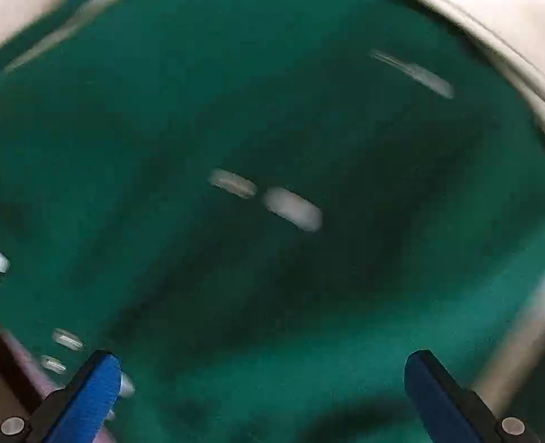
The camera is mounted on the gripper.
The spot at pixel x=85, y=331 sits 5.9 inches from the camera.
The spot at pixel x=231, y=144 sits 6.8 inches from the camera.
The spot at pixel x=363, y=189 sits 6.6 inches from the camera.
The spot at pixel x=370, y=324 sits 5.6 inches from the camera.
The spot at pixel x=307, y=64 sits 7.4 inches from the camera.
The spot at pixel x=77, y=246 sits 6.2 inches from the camera.
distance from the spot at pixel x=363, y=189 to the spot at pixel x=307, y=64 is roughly 3.2 inches
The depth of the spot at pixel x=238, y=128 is 6.9 inches.
